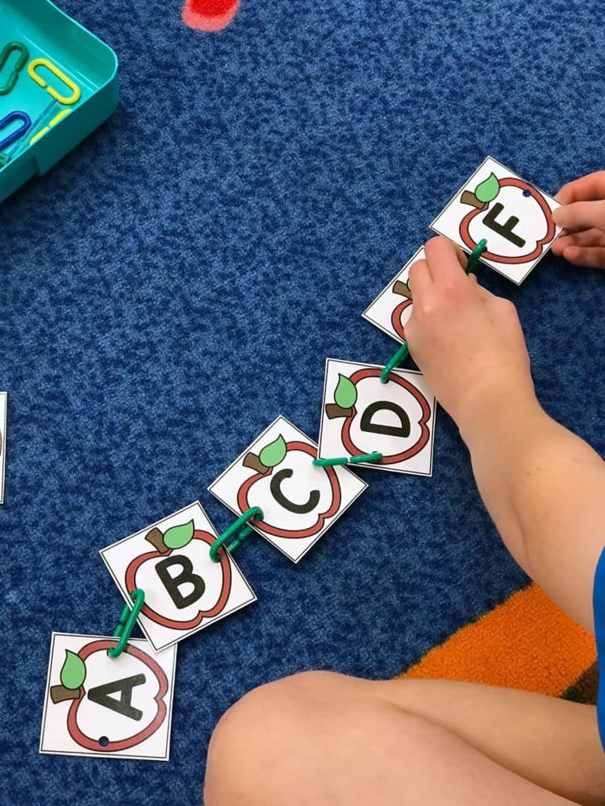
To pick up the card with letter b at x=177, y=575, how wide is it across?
Around 7.0 cm.
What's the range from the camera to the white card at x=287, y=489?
Around 73.0 cm.
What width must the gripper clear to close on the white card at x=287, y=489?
Around 6.8 cm.
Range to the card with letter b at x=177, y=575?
Around 71.5 cm.
